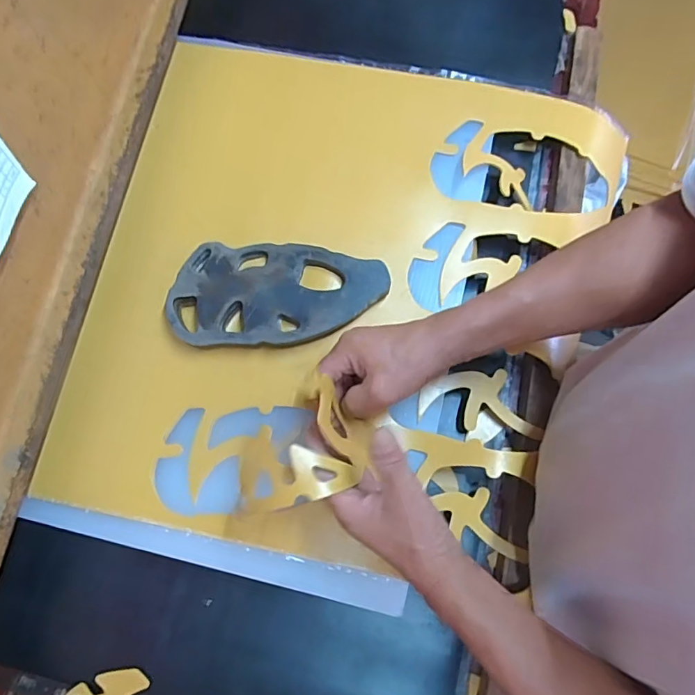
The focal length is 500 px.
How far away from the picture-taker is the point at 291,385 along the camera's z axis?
57.4 cm

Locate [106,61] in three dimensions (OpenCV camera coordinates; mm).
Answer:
(-245, -288, 507)

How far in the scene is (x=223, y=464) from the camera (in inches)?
19.36

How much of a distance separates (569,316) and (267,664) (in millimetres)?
421

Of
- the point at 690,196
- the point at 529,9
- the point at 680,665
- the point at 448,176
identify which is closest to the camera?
the point at 680,665

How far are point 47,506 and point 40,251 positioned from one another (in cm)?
25.4

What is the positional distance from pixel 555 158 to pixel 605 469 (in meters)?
0.417

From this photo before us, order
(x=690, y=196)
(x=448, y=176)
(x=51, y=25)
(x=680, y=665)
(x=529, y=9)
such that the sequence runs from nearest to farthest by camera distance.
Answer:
1. (x=680, y=665)
2. (x=690, y=196)
3. (x=51, y=25)
4. (x=448, y=176)
5. (x=529, y=9)

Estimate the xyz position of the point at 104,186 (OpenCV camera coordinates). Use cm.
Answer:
(-25.2, -16.5, 51.2)

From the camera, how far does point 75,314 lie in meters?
0.492

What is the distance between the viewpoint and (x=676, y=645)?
275 millimetres

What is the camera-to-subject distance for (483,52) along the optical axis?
69.5 cm

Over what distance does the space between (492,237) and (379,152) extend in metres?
0.231

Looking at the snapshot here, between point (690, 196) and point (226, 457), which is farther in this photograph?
point (226, 457)

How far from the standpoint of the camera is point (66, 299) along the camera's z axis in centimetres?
48.4

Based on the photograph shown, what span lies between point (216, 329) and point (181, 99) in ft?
1.032

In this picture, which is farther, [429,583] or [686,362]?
[429,583]

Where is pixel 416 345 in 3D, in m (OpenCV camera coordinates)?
(0.058, -0.001, 0.426)

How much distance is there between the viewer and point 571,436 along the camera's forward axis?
405mm

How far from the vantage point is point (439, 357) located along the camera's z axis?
424mm

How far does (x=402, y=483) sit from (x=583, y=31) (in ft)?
2.030

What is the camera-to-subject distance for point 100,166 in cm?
51.3

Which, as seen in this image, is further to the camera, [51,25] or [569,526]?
[51,25]
